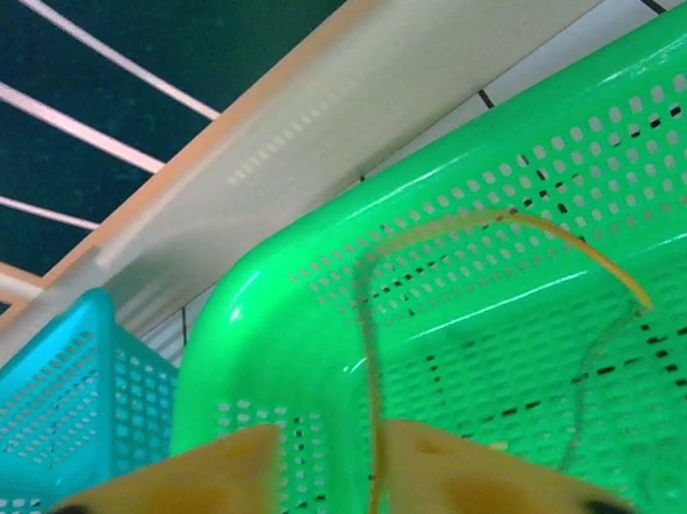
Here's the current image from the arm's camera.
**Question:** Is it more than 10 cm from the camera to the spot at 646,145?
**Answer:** yes

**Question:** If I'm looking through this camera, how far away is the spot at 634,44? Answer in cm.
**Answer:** 18.7 cm

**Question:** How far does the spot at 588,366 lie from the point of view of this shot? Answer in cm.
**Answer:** 24.2 cm

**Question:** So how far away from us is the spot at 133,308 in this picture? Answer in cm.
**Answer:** 44.8 cm

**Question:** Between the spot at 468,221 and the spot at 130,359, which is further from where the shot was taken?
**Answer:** the spot at 130,359

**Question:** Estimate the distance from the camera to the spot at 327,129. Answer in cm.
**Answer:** 35.0 cm

